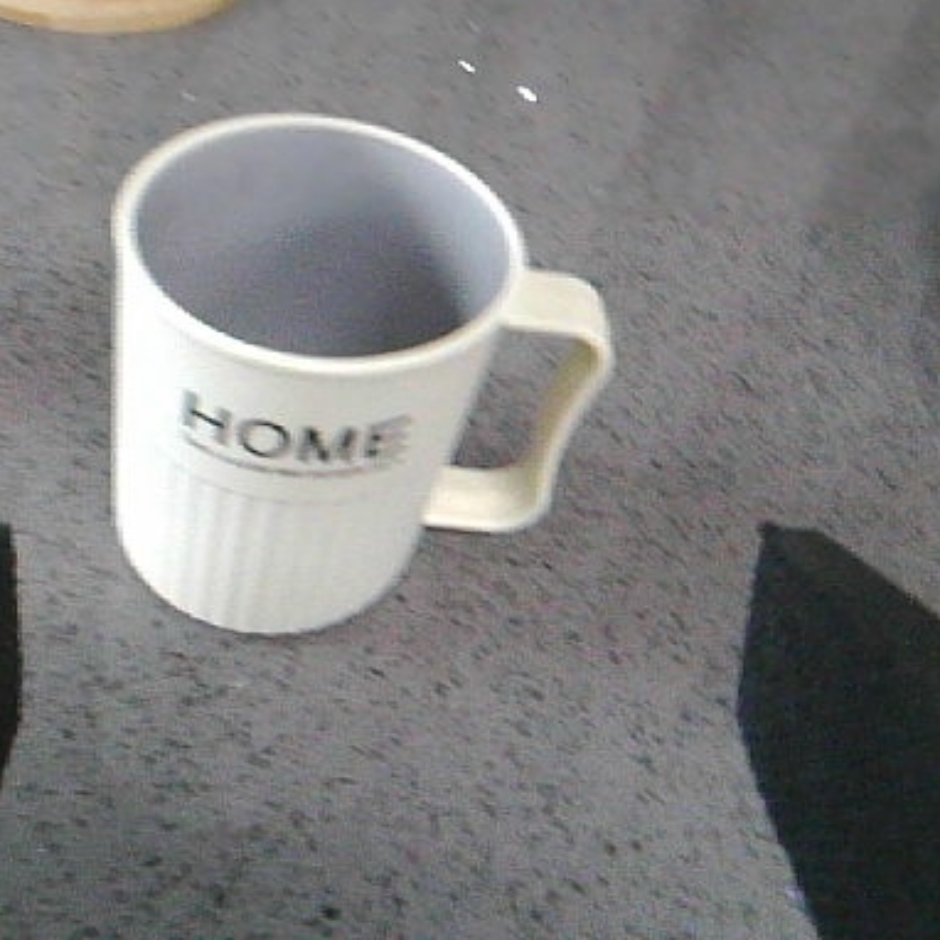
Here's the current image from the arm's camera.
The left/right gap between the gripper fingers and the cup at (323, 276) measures two centimetres to the left.
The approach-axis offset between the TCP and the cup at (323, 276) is nineteen centimetres.
